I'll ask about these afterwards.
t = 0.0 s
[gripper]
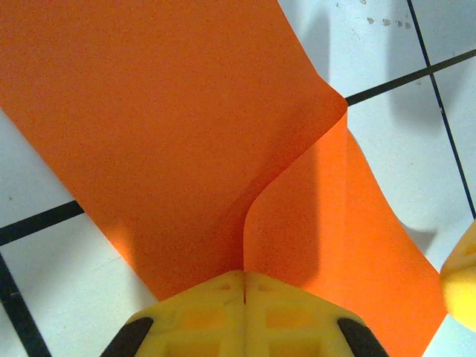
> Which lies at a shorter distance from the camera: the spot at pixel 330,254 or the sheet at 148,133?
the sheet at 148,133
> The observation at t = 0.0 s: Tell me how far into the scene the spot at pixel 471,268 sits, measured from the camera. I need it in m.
0.093 m
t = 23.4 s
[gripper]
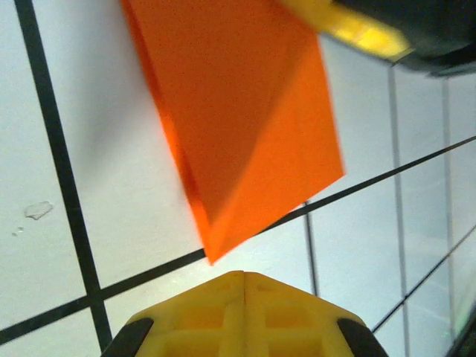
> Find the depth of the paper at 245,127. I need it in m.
0.121 m
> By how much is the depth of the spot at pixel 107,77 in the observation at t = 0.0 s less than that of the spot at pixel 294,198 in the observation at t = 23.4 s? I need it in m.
0.059 m
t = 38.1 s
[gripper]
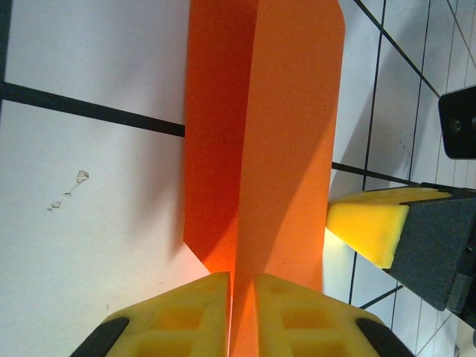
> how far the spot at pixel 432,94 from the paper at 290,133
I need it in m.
0.257 m
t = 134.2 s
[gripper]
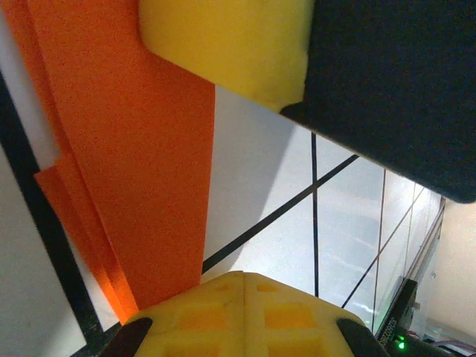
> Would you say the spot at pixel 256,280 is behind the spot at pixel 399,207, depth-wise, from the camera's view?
no
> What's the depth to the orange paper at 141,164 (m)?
0.066 m
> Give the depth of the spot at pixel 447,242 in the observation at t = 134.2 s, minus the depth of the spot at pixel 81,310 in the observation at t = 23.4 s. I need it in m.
0.441 m
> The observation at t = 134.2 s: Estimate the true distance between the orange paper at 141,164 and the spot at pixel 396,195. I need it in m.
0.237 m
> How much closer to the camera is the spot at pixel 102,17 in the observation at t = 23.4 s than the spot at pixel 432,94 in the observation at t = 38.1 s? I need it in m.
0.214 m
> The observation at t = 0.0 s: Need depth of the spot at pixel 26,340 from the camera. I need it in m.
0.069 m
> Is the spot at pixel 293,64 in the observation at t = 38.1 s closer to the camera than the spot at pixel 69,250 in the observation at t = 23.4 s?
no
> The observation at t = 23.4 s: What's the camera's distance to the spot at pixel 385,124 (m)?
0.193 m
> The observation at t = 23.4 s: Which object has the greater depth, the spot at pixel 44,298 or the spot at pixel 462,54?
the spot at pixel 462,54
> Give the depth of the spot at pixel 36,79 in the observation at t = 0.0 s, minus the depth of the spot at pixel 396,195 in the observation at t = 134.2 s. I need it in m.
-0.171 m
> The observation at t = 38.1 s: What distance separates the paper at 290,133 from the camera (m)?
0.130 m
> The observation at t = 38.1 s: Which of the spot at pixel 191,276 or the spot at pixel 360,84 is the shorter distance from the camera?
the spot at pixel 191,276
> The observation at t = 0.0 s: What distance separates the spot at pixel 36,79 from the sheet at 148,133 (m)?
0.030 m
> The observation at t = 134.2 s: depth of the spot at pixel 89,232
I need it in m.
0.061 m
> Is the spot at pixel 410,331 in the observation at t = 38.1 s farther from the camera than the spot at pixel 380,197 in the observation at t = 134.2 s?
yes
